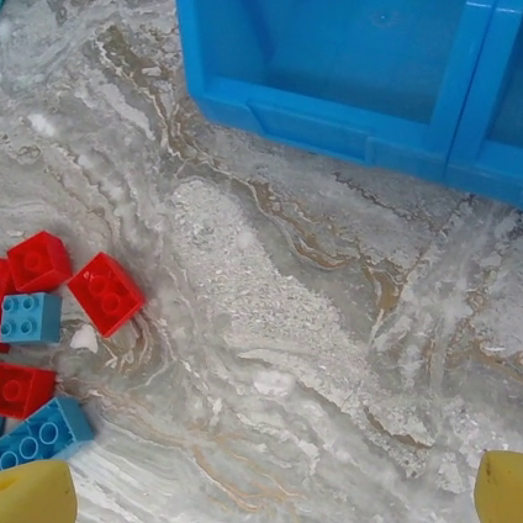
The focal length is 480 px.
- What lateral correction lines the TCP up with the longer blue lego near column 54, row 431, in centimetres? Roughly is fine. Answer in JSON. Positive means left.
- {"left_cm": 13}
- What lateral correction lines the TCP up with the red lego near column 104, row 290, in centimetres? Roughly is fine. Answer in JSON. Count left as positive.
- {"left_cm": 10}
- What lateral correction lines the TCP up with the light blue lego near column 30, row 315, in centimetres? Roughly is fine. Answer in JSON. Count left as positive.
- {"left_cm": 16}
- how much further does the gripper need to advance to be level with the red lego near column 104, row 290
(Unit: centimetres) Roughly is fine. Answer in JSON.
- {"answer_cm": 21}
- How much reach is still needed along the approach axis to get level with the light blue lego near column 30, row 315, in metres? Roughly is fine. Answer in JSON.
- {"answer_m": 0.21}
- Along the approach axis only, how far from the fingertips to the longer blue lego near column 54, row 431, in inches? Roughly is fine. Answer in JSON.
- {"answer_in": 6}
